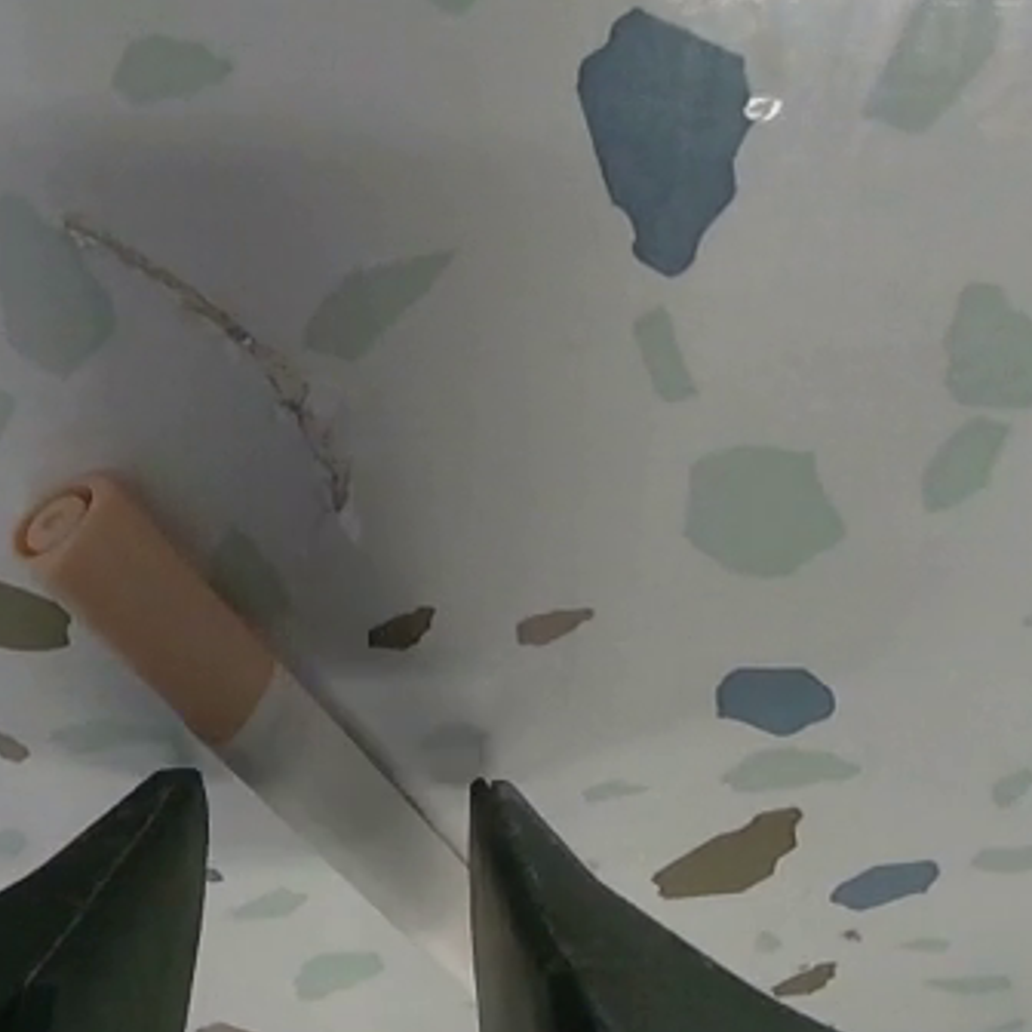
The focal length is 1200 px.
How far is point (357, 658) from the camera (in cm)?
13.7
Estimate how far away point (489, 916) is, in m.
0.114
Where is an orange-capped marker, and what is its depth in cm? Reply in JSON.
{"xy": [152, 603], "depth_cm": 12.1}
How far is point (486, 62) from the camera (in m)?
0.088
